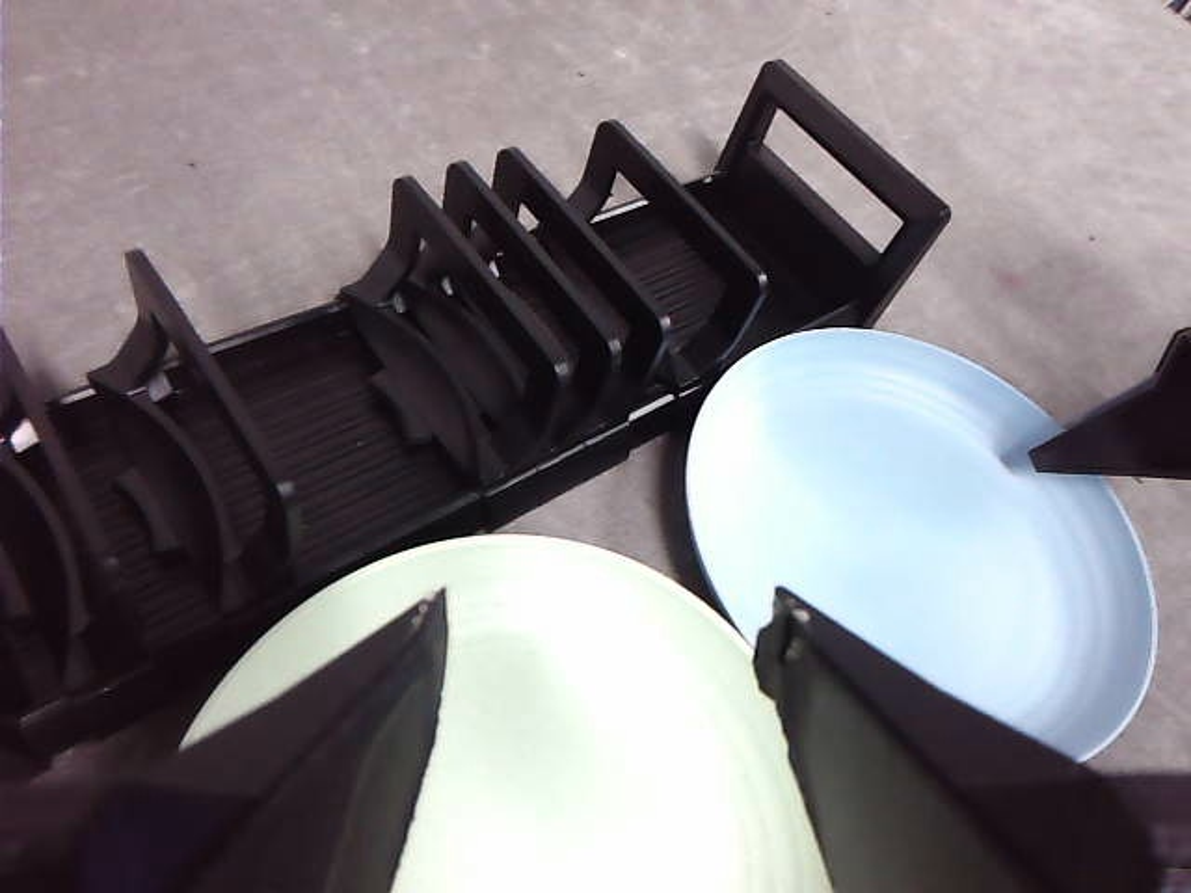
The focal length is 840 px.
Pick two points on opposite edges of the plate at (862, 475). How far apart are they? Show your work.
True size ≈ 20.0 cm
Edges: (692, 438), (1155, 607)
Apparent size = √((1155 - 692)² + (607 - 438)²) = 493 px
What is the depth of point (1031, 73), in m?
0.644
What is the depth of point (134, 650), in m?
0.249
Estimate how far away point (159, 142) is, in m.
0.408
